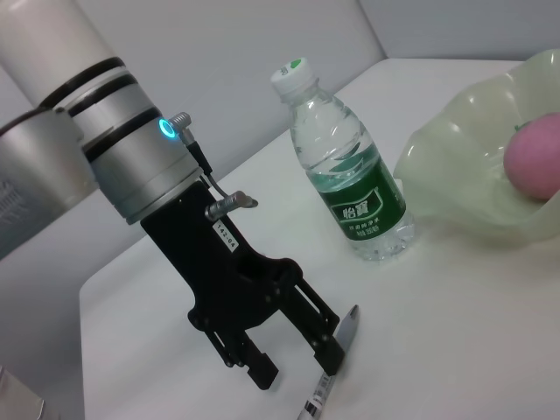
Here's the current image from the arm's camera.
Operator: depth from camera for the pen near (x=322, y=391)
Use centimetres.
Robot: I'd estimate 35.9 centimetres.
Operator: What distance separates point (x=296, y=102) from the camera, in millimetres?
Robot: I'd say 394 millimetres.
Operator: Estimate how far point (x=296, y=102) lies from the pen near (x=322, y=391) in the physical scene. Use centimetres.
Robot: It comes to 20.6 centimetres.
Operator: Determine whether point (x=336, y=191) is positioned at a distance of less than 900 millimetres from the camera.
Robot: yes
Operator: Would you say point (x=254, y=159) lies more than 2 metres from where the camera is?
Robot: no
